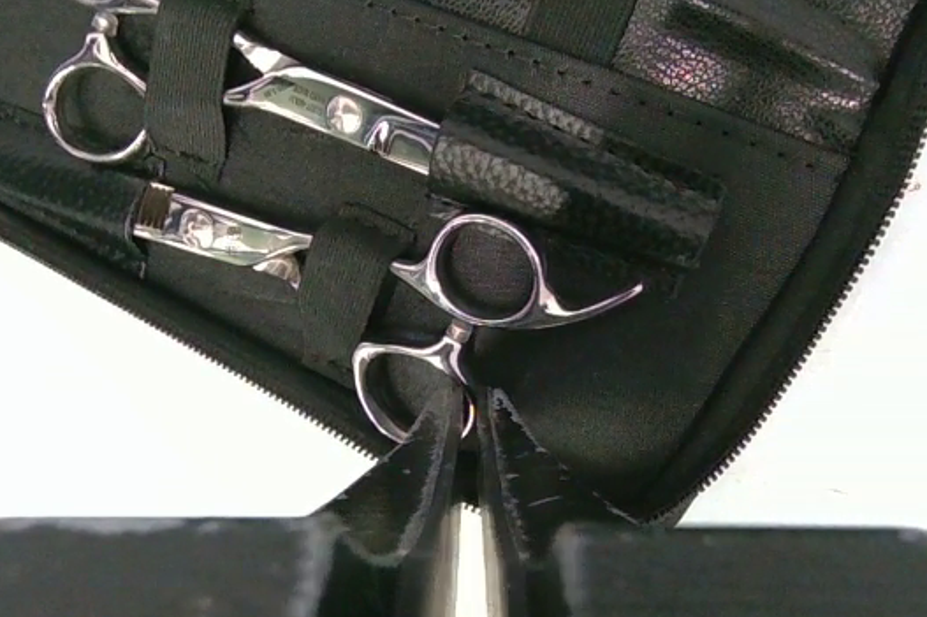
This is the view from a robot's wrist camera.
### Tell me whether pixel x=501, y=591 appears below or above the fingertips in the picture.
below

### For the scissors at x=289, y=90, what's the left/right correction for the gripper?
3.7 cm left

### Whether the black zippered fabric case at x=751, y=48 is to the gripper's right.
yes

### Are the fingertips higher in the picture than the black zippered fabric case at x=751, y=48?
no

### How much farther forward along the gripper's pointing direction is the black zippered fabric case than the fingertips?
3.1 cm

